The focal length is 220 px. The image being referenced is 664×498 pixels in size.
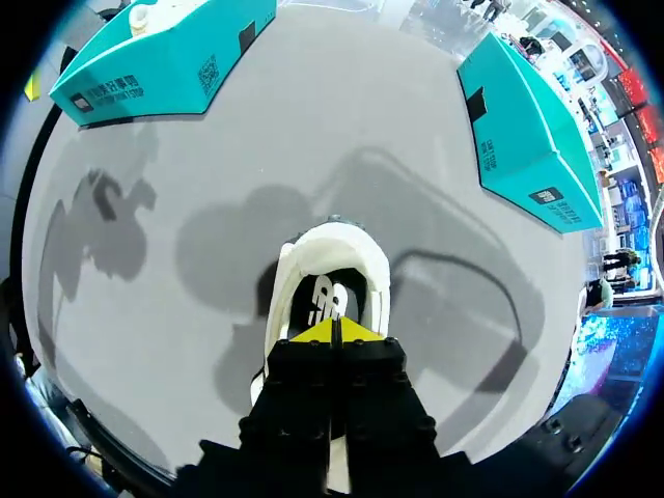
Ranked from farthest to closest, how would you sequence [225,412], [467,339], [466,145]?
[466,145] > [467,339] > [225,412]

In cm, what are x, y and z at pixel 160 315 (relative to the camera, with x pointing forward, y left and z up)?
(17.7, 19.3, -8.4)

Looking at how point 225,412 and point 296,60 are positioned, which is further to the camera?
point 296,60

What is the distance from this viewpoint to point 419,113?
267mm

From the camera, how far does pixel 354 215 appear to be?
22.9 centimetres

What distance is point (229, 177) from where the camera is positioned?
21.0 cm

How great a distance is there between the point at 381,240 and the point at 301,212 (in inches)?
3.50

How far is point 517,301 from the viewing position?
0.266m

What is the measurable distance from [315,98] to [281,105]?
0.149 ft

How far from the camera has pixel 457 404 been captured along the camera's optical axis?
22.7cm

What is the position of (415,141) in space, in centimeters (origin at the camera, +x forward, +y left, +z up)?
(25.8, -10.8, 13.1)

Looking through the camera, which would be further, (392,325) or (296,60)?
(296,60)

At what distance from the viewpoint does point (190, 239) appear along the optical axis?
19.5 cm

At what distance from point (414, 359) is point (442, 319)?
0.060 metres

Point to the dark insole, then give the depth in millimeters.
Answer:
[327,301], 175 millimeters

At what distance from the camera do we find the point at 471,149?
0.279 metres

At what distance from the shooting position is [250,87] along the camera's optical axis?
0.742 ft

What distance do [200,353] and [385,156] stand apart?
30.9 cm
